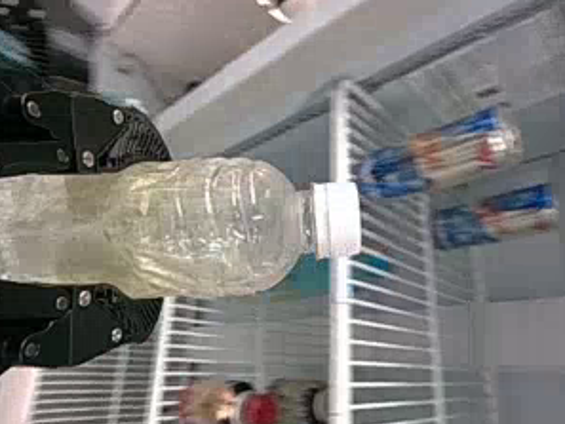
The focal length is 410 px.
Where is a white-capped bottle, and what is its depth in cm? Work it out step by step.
Pixel: (198, 227)
Edges: (155, 162), (158, 295)
Span in pixels = sqrt((158 - 155)**2 + (295 - 162)**2) = 133 px
Actual span ~ 4.9 cm
Distance from the camera = focal length * actual span / span in pixels = 410 * 4.9 / 133 = 15.1 cm
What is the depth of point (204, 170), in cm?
14.8
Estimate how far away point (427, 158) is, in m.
0.35
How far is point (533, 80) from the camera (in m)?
0.43
